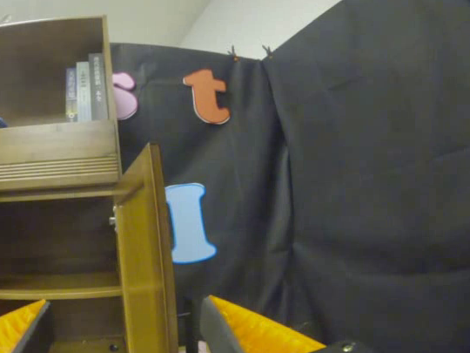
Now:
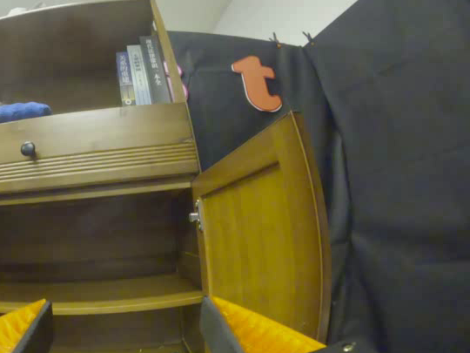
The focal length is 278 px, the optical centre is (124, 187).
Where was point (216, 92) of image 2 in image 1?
[164, 104]
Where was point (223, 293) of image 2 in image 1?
[130, 287]
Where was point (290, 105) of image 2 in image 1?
[238, 118]
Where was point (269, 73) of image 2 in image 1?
[220, 86]
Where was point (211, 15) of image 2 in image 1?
[182, 24]
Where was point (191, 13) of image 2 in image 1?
[161, 22]
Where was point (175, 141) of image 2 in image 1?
[100, 155]
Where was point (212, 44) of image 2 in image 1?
[168, 57]
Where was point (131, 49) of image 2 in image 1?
[80, 65]
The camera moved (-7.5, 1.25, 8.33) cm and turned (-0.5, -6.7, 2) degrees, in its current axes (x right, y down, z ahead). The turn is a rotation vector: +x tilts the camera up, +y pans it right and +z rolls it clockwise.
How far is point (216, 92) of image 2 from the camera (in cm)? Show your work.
Match in image 1: (164, 104)
Lens distortion: too large to triangulate
Estimated depth ~ 96.3 cm
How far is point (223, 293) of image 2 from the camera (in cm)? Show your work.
Match in image 1: (130, 287)
Lens distortion: too large to triangulate
Estimated depth ~ 36.5 cm
